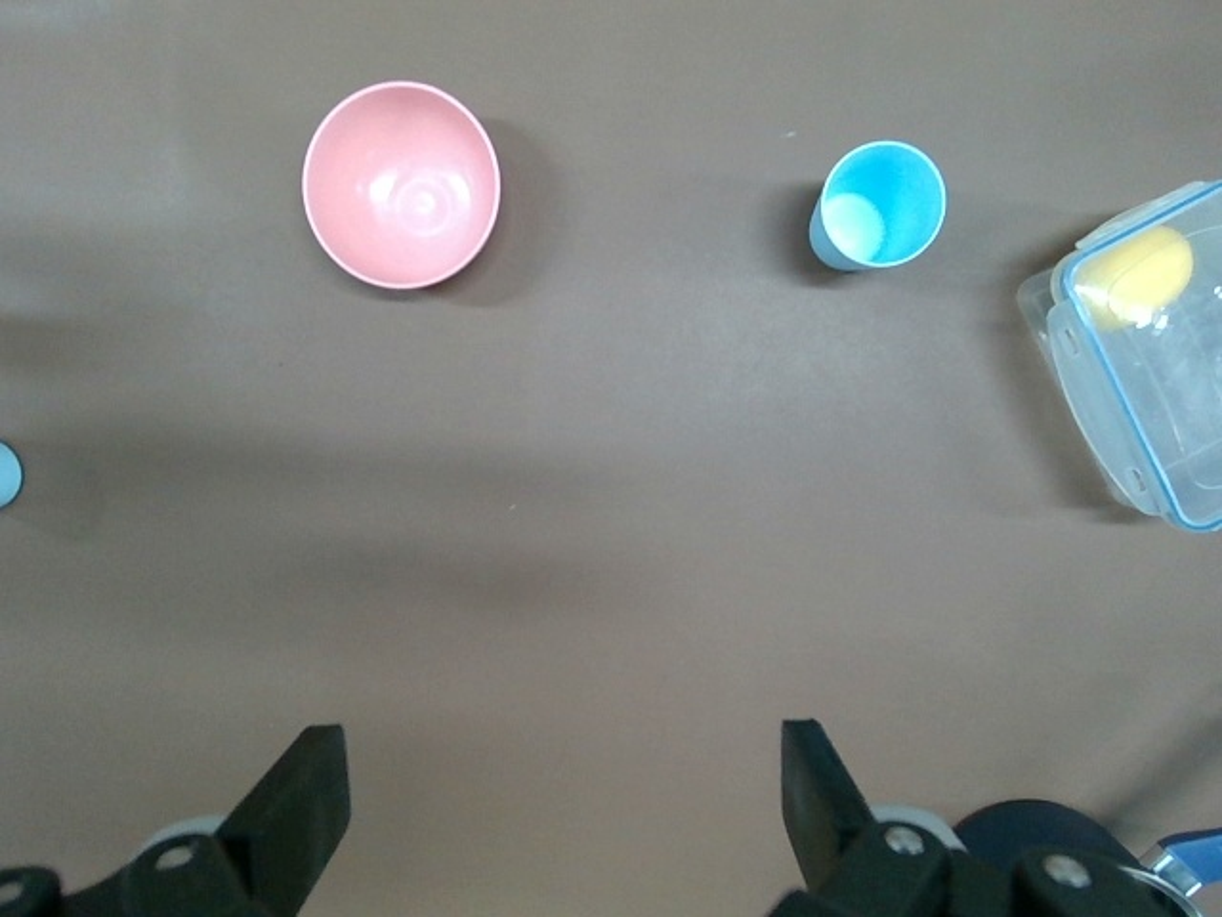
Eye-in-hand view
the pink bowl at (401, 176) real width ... 13 cm
